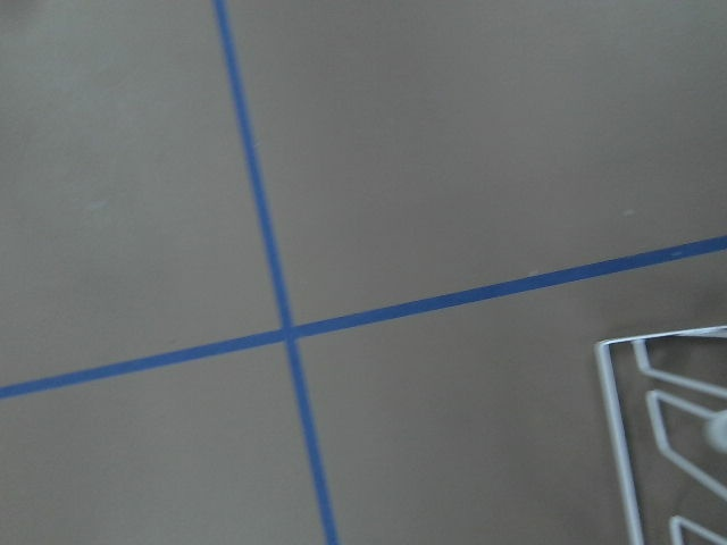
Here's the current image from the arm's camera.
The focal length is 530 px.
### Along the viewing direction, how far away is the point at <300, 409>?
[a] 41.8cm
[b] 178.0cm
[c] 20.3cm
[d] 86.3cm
a

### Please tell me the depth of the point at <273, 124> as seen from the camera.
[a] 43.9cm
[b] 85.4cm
a

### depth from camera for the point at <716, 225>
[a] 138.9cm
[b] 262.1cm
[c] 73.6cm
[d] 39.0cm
d

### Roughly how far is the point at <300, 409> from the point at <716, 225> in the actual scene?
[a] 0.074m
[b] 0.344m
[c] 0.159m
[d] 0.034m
b

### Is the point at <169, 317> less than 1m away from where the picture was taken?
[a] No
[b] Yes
b

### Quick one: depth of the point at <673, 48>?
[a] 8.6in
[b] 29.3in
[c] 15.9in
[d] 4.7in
c

